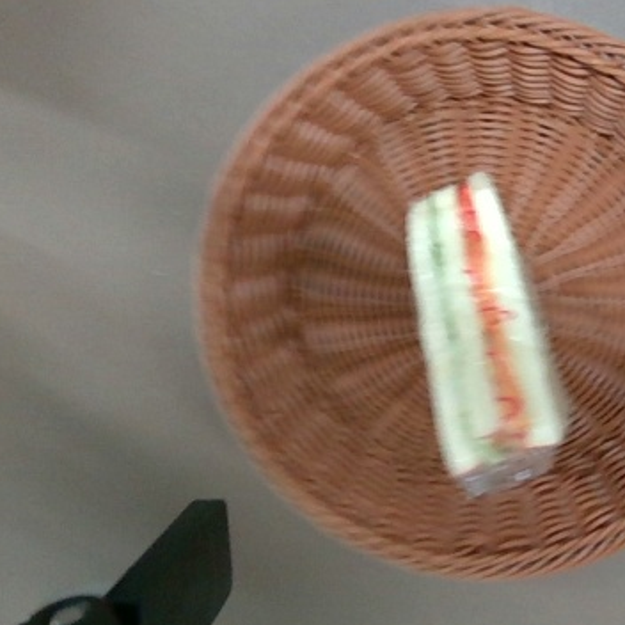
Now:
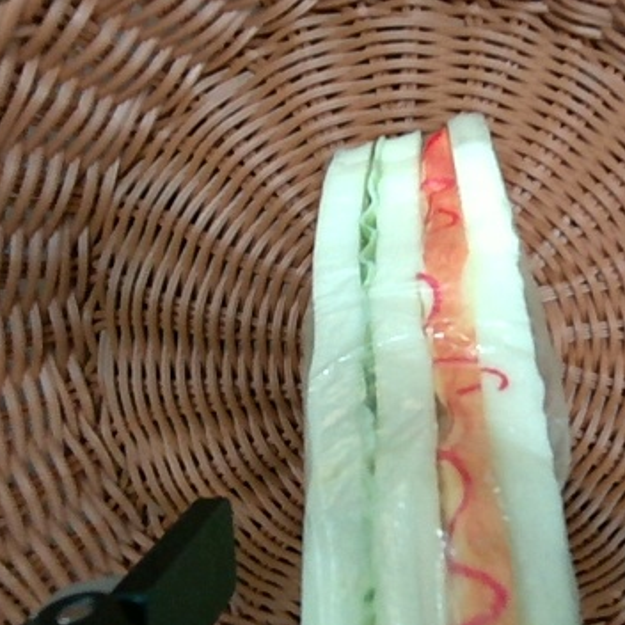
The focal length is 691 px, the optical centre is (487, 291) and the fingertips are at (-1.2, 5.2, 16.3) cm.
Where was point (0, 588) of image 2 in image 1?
[273, 421]
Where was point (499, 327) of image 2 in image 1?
[507, 290]
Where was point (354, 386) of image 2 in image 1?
[442, 329]
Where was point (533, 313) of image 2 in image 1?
[524, 279]
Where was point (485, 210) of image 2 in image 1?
[491, 233]
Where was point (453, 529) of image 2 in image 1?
[494, 385]
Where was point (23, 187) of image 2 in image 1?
[275, 214]
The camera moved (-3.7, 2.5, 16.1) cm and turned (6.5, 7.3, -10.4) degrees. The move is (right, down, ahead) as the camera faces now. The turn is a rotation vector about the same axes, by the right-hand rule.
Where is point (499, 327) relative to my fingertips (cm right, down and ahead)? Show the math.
In image 1: (507, 290)
Lens distortion: small
Without the rotation = (507, 290) rotated by (-6.5, -7.3, 10.4) degrees = (412, 364)
Shift in x = 412 - 499 = -87 px
Pixels from centre = 412 - 487 = -75 px
Depth = (focal length * move right - pixels from centre * move ahead) / shift = (691 * (-3.7) - (-75) * 16.1) / (-87) = (-2556.7 - (-1207.5)) / (-87) = -1349.2 / (-87) = 15.5 cm
Right of the camera = (x - centre x) * depth / focal length = (499 - 487) * 15.5 / 691 = 0.3 cm
Down from the camera = (y - centre y) * depth / focal length = (327 - 291) * 15.5 / 691 = 0.8 cm
Offset = (right, down, depth) - fingertips = (0.3, 0.8, 15.5) - (-1.2, 5.2, 16.3) = (1.5, -4.4, -0.8) cm
Would closing now pinch that exact spot? no
